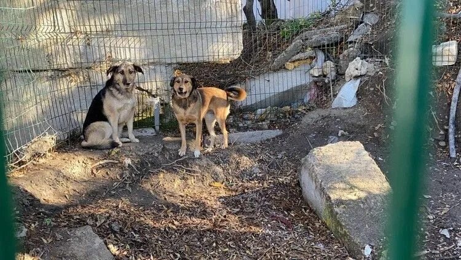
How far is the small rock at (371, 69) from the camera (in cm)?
708.2
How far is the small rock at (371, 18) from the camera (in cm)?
803.1
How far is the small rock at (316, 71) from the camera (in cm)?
762.5
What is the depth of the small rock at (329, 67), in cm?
753.9
